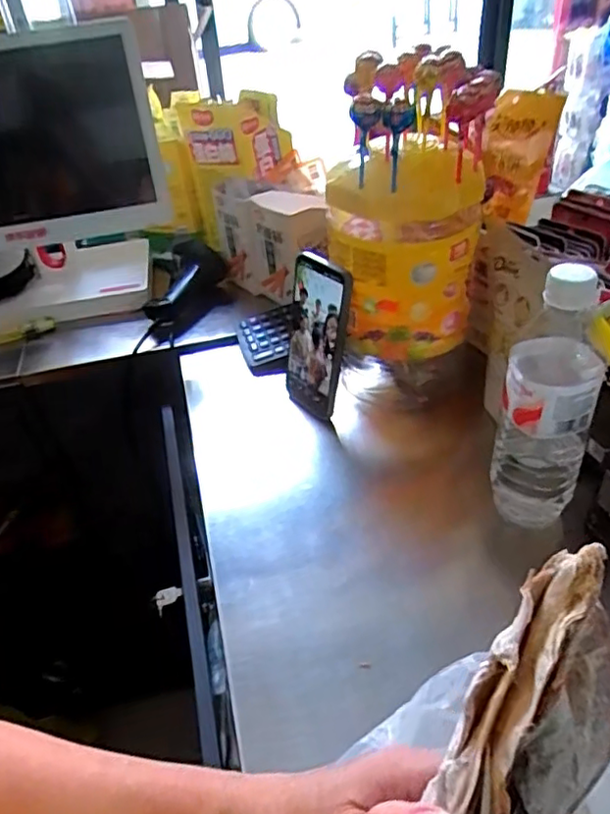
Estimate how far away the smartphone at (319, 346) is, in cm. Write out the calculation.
Opposite edges: (324, 259), (311, 415)
True size across the view ≈ 15.7 cm
Apparent size = √((324 - 311)² + (415 - 259)²) = 157 px
Focal length ≈ 620 px
Depth = focal length × true size / apparent size = 620 × 15.7 / 157 = 62.0 cm
